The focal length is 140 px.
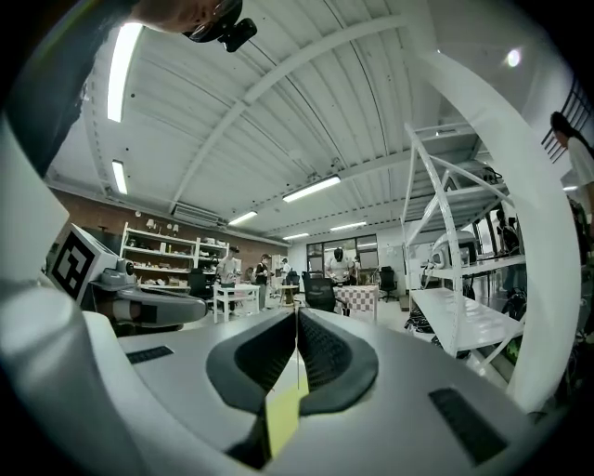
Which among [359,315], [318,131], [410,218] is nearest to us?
[318,131]

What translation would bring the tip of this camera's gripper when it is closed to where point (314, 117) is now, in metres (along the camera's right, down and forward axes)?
(0.203, -1.575, 1.334)

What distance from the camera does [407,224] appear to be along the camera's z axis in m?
4.230

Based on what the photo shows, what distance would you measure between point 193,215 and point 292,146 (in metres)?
3.256

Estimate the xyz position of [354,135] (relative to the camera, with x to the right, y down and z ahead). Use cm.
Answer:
(79.1, -147.5, 166.3)

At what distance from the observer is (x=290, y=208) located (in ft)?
13.214

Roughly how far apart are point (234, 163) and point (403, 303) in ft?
16.080

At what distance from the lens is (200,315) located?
4.94 inches

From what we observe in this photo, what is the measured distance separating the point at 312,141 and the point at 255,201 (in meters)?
2.170

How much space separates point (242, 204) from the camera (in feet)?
11.789

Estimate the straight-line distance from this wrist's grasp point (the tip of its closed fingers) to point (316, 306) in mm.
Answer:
2120

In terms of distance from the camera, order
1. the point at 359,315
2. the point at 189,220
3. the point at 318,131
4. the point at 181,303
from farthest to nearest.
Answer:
the point at 189,220 > the point at 359,315 > the point at 318,131 > the point at 181,303

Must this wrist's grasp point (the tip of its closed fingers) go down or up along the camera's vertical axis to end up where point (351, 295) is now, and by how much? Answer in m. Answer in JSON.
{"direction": "down", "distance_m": 0.841}

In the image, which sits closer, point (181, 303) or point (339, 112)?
point (181, 303)

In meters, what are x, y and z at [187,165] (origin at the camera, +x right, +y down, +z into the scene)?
(-1.996, -1.330, 1.978)

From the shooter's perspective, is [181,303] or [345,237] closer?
[181,303]

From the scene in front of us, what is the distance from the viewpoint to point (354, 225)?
4.200 m

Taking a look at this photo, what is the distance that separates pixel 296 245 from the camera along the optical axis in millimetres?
5365

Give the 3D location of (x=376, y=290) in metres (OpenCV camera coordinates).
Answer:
(1.311, 0.872, 2.116)

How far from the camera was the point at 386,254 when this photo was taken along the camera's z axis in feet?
14.631

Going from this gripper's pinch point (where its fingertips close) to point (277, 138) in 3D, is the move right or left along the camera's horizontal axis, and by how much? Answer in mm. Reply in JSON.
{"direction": "left", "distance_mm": 300}

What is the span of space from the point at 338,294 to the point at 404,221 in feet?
5.384

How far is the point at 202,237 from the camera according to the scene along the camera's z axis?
4152 millimetres

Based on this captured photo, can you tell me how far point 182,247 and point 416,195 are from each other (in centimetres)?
538.5

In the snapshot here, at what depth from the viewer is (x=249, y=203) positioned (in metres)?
3.570

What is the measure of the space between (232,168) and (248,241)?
3498mm

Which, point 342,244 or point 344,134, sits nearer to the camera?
point 344,134
